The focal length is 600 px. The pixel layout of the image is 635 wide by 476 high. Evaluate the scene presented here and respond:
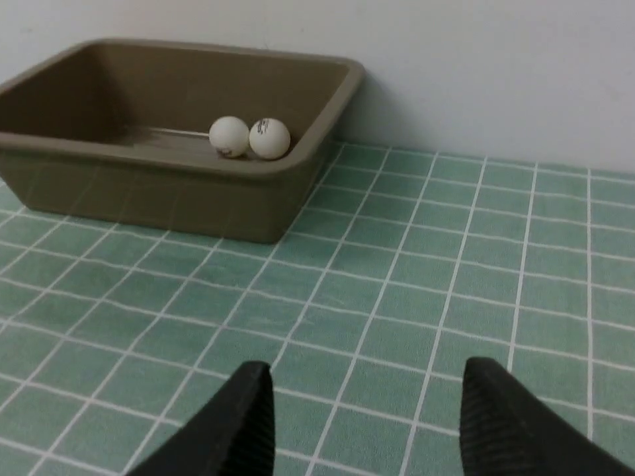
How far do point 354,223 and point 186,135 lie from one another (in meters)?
0.210

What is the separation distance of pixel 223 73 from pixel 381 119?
148 millimetres

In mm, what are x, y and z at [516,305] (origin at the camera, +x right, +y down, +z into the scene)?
(126, 43, 374)

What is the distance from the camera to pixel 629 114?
0.485m

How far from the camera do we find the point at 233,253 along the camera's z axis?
423 mm

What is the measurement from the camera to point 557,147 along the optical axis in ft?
1.705

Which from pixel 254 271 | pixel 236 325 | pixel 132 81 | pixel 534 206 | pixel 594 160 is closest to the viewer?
pixel 236 325

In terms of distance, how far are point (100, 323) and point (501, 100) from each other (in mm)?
363

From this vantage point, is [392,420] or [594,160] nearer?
[392,420]

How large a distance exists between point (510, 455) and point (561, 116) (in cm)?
47.4

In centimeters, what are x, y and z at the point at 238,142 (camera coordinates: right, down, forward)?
(-6.7, -8.1, 51.5)

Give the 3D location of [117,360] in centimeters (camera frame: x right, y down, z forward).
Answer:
(-11.6, 7.1, 35.5)

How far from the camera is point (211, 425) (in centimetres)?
9.0

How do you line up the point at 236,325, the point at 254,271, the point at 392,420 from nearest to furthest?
the point at 392,420, the point at 236,325, the point at 254,271

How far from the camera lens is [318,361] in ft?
1.141

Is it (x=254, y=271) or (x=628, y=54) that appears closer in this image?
(x=254, y=271)

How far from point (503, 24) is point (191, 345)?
1.126ft

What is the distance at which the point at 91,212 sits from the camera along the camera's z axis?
448 mm

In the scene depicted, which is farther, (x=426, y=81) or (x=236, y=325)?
(x=426, y=81)

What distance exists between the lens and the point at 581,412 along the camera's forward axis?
314mm

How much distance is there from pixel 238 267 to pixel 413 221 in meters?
0.133

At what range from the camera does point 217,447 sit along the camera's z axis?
84 mm

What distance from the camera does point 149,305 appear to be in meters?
0.388
